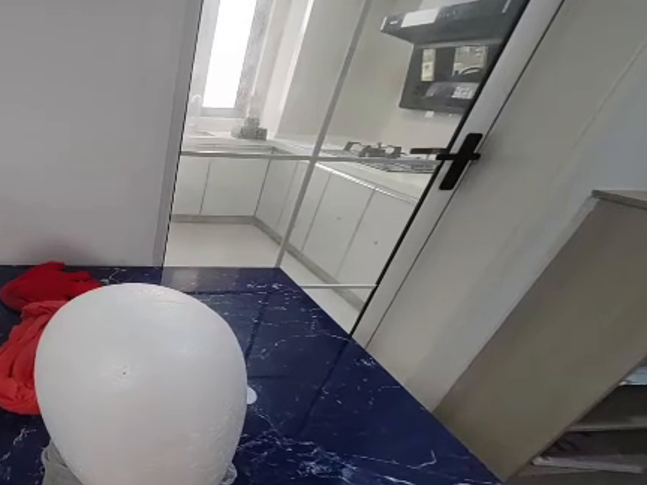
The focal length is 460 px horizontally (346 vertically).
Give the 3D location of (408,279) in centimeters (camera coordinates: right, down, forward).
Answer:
(23.6, 15.3, 159.8)

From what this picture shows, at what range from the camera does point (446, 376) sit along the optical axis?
1602mm

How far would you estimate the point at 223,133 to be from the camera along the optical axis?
11.270ft

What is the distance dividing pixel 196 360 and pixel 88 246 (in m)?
0.661

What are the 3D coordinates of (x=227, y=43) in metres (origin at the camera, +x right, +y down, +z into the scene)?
(-0.645, -1.756, 3.393)

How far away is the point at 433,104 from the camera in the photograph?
3778mm

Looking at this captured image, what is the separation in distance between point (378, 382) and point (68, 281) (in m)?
0.543

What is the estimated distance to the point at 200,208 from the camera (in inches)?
130.41

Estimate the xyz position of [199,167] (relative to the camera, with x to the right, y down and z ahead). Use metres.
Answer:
(-0.785, -0.676, 3.155)

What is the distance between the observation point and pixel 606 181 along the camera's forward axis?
135.7 centimetres

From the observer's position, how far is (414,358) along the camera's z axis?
5.333 ft

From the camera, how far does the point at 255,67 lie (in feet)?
11.105

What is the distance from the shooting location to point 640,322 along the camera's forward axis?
4.399ft

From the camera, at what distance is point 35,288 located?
2.254 feet

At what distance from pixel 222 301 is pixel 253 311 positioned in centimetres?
6.3
